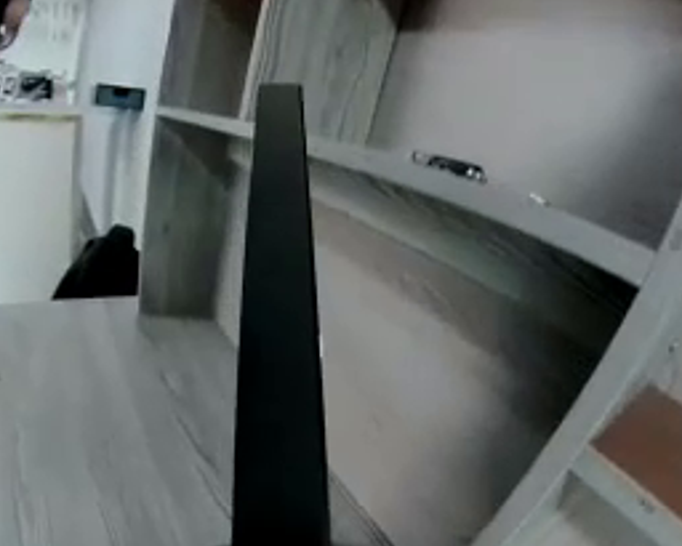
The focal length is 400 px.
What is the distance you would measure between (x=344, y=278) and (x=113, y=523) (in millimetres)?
347

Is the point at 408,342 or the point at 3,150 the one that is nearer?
the point at 408,342

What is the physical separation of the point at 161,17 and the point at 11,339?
3.948ft

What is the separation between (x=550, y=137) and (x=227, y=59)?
0.493m

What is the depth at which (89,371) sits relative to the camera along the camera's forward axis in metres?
0.469

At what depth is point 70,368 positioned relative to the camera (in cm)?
46.0

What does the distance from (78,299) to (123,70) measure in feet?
4.917

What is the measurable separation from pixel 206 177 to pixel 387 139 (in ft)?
1.166

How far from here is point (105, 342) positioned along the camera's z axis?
54.0 cm

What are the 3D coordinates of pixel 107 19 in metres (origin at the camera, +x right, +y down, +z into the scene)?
(-1.398, -1.653, 2.123)

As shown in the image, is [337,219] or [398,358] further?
[337,219]

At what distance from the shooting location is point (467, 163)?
1.069 feet

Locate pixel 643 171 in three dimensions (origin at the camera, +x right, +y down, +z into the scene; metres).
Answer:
(0.195, -0.070, 0.234)

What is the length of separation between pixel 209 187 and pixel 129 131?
0.925 m

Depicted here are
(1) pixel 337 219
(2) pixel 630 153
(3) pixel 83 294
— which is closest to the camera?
(2) pixel 630 153

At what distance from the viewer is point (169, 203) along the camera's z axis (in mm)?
622

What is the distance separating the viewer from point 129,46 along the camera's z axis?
1.553 m

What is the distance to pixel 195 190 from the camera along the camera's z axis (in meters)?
0.636

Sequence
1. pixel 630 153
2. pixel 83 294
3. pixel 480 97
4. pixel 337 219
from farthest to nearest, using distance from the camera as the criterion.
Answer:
pixel 83 294, pixel 337 219, pixel 480 97, pixel 630 153

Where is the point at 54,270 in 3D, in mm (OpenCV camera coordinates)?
(-921, -34, 1114)

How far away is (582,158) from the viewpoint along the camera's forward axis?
26.5 cm

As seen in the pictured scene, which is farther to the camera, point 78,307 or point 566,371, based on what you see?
point 78,307

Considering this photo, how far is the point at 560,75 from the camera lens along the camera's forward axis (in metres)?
0.274
